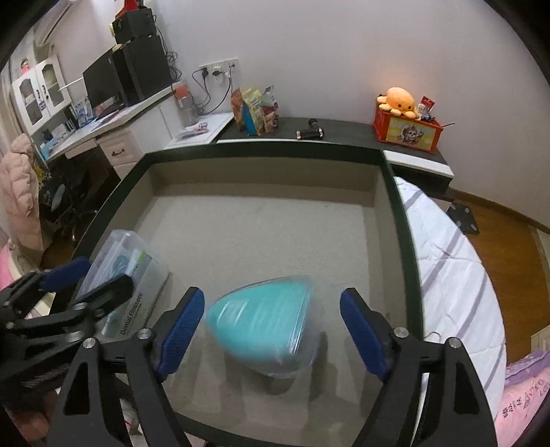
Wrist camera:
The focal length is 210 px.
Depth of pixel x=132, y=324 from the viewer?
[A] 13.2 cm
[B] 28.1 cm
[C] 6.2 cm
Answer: A
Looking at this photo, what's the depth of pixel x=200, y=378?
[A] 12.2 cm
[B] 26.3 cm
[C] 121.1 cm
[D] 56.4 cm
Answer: A
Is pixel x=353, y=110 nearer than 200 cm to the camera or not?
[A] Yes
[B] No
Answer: A
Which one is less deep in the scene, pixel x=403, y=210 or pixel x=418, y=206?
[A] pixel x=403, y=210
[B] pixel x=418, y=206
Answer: A
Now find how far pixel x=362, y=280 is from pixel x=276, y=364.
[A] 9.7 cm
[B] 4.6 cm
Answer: A
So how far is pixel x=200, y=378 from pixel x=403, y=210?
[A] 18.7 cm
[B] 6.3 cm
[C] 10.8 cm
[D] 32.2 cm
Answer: A
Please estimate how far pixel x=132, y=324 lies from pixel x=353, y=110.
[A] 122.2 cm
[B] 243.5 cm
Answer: A
